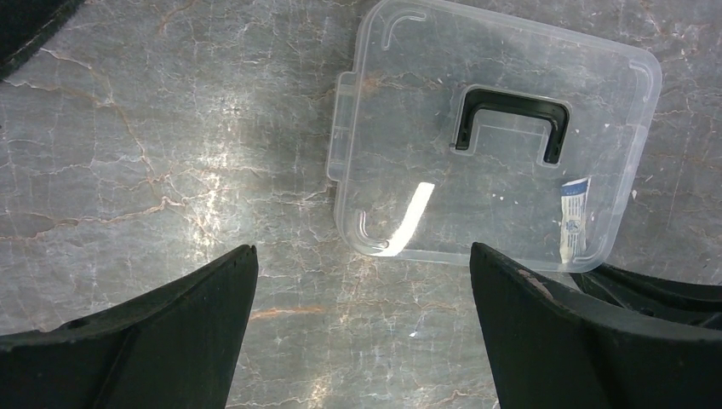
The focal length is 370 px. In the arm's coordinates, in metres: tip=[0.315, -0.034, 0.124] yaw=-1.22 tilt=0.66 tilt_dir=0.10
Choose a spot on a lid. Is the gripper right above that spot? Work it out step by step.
Lid: pixel (495, 104)
Going straight down, the gripper lands at: (333, 193)
Gap right in the image ~ 0.113 m
Gap up in the image ~ 0.060 m
Image right, in the arm's axes = (cos(yaw), sin(yaw)) = (cos(-1.22), sin(-1.22)) = (0.344, -0.939)
Image up, in the arm's axes = (-sin(yaw), cos(yaw)) = (0.939, 0.344)
Move = gap right * image right + gap up * image up = 0.113 * (0.344, -0.939) + 0.060 * (0.939, 0.344) = (0.095, -0.085) m
New position = tip + move = (0.315, -0.034) + (0.095, -0.085) = (0.410, -0.119) m
Length of the move = sqrt(0.095**2 + (-0.085)**2) = 0.127 m
Lined up (within 0.02 m)? 0.127 >= 0.02, so no
